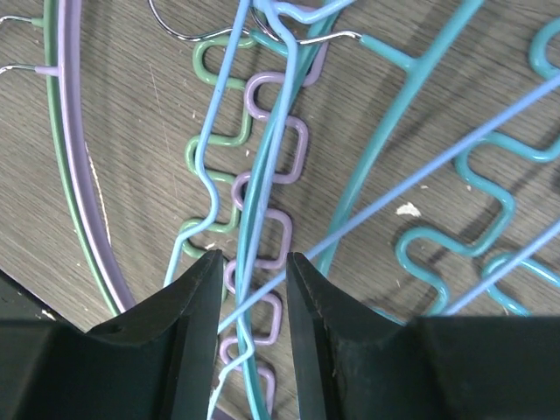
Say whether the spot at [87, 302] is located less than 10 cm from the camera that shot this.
No.
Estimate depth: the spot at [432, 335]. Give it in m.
0.034 m.
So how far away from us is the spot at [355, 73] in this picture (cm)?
17.1 cm.
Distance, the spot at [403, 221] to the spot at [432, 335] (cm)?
15.5 cm.
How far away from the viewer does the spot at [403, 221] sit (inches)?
7.2 in.
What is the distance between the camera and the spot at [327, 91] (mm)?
176 mm.
